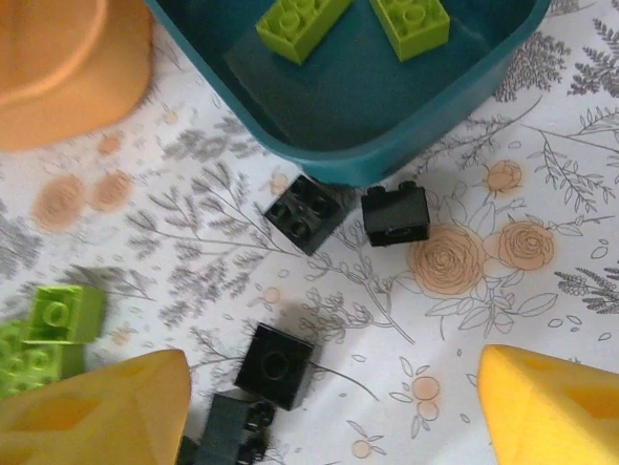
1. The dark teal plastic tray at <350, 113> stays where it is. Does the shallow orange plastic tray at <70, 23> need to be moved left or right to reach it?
Right.
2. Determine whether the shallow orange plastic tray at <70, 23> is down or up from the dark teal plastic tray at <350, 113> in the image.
Up.
